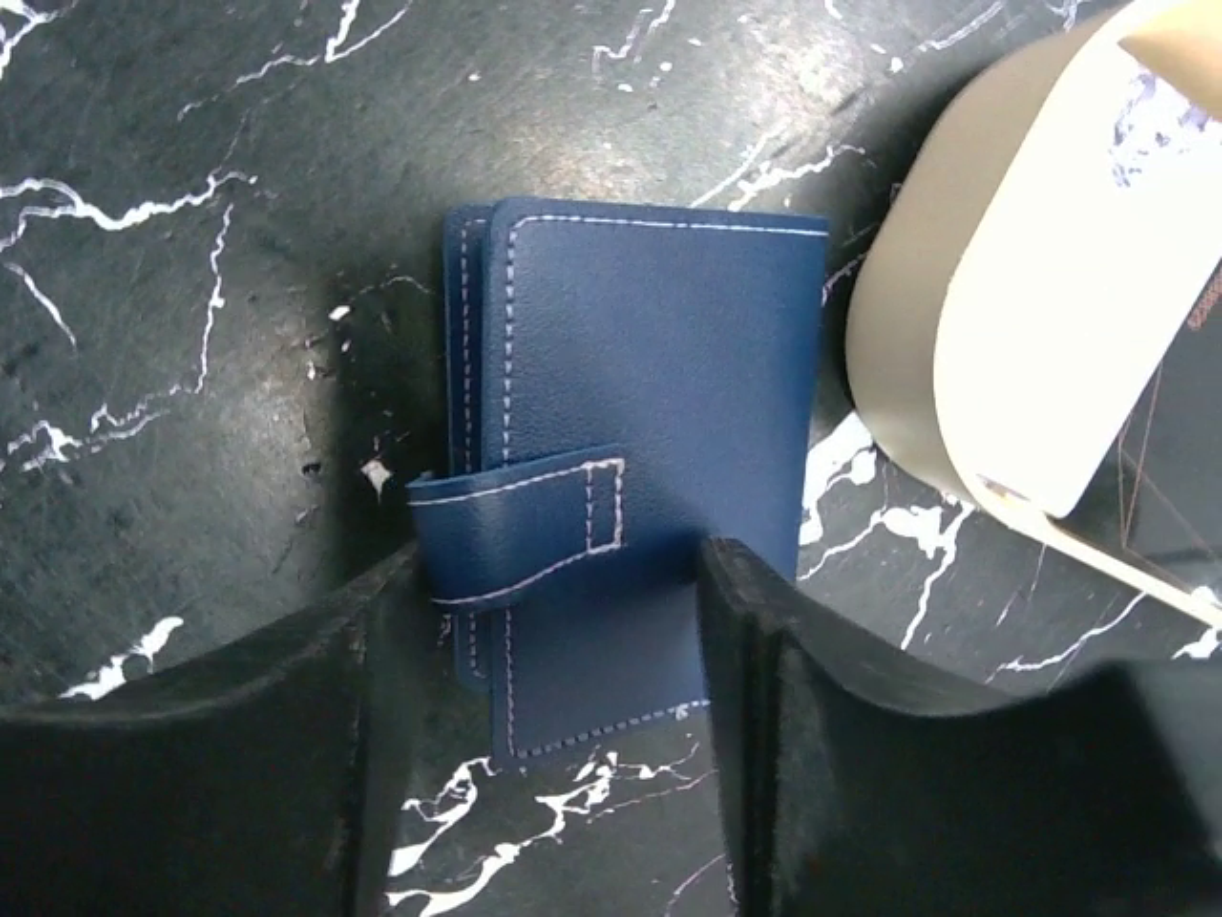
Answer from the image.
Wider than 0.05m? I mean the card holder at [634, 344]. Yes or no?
yes

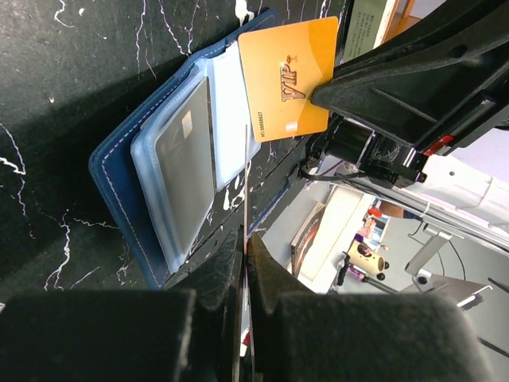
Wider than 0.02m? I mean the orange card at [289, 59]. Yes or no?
yes

